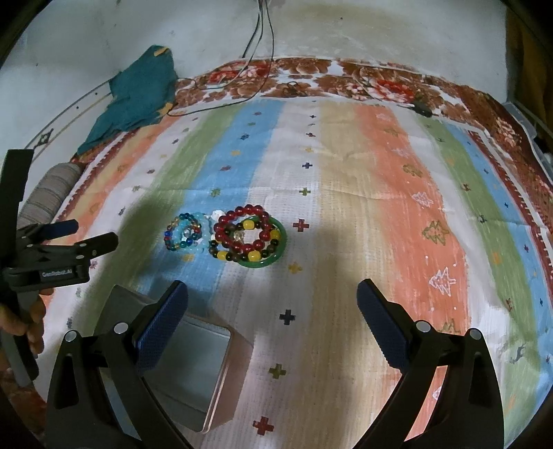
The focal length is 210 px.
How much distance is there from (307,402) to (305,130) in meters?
0.453

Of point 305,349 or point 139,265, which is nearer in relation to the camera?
point 305,349

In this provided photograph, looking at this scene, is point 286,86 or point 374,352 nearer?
point 374,352

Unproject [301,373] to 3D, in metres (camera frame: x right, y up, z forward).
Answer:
(0.023, -0.135, 0.159)

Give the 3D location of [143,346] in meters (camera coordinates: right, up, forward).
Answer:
(-0.049, -0.044, 0.057)

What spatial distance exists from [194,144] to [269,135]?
174 millimetres

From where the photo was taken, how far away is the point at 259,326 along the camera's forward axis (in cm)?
19.6

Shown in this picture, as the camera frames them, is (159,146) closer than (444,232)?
No

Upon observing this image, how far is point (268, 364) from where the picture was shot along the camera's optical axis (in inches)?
6.62

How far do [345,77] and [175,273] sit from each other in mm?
776

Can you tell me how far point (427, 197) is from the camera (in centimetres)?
27.0

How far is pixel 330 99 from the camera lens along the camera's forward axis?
0.525m

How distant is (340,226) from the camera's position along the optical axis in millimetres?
256

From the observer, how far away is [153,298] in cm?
22.2

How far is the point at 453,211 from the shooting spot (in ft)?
0.820

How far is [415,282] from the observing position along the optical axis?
7.89 inches

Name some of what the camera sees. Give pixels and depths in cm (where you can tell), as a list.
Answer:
- green bangle (250, 236)
- open square box (186, 366): 11.7 cm

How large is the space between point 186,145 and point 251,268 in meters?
0.355
